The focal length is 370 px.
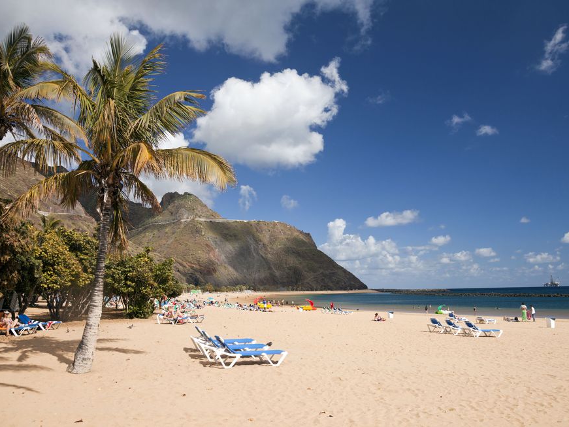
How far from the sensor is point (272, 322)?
20833 millimetres

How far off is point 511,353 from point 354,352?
15.9 feet

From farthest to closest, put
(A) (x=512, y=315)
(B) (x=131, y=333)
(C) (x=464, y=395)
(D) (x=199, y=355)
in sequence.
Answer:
(A) (x=512, y=315) > (B) (x=131, y=333) > (D) (x=199, y=355) > (C) (x=464, y=395)

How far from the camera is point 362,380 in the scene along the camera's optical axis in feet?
24.7

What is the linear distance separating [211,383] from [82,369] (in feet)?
9.01

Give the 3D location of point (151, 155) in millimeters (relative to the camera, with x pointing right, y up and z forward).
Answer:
(-2574, 1119, 7249)

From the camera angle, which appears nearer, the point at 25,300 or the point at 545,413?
the point at 545,413

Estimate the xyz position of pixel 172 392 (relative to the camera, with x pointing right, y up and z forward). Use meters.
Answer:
(-1.97, -3.17, 6.59)

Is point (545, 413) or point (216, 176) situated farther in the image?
point (216, 176)

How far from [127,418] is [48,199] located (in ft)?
17.1

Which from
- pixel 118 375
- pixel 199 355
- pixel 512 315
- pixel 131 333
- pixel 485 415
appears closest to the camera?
pixel 485 415

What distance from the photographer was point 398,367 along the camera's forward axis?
346 inches

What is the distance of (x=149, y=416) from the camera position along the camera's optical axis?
5373 millimetres

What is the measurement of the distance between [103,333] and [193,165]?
9.47 m

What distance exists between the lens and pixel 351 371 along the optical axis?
837cm

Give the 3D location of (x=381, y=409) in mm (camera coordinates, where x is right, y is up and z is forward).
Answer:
(1533, -3088, 5754)

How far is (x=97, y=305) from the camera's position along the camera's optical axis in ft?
25.9

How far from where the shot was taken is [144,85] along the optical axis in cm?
867

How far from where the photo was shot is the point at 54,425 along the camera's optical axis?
4.94 m

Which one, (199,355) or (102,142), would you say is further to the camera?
(199,355)

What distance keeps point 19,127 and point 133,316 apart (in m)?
13.8

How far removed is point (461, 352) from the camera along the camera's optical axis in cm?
1116

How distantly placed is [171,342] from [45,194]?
680cm
